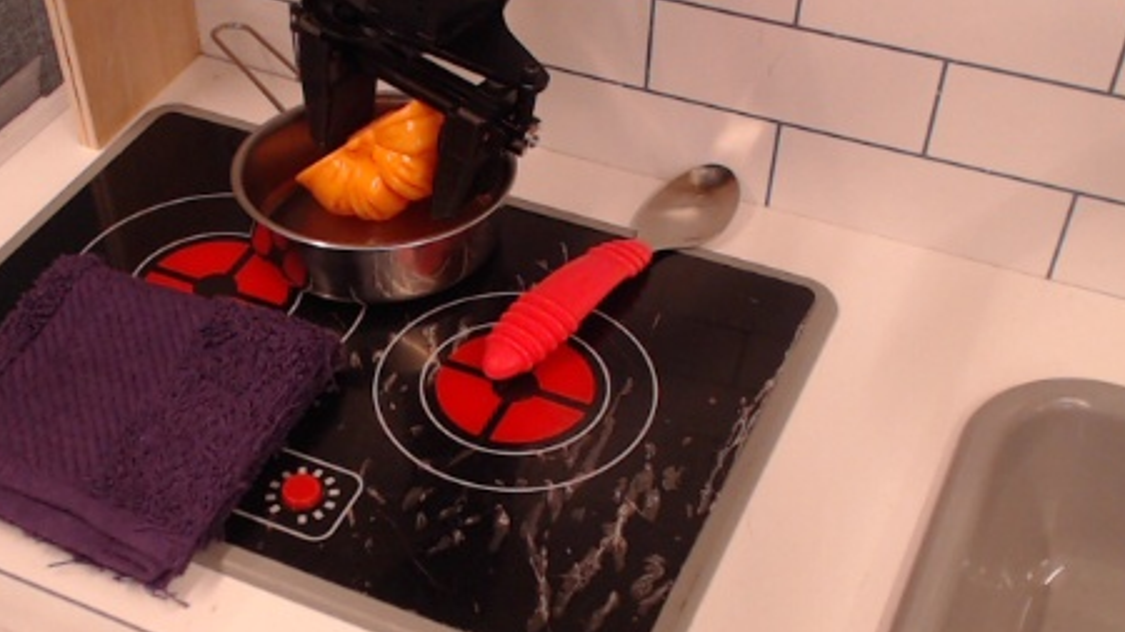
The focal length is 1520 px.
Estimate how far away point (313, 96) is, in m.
0.54
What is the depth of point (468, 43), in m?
0.49
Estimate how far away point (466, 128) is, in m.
0.50
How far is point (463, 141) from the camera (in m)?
0.50
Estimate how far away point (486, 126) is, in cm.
49.1
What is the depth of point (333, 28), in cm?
52.3
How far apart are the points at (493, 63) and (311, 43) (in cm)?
7.3
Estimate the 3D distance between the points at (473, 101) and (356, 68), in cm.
6.3
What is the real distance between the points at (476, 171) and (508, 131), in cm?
1.7
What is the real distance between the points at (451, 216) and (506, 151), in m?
0.03
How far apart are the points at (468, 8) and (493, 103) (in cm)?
3.3
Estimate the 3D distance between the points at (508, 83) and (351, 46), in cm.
6.2
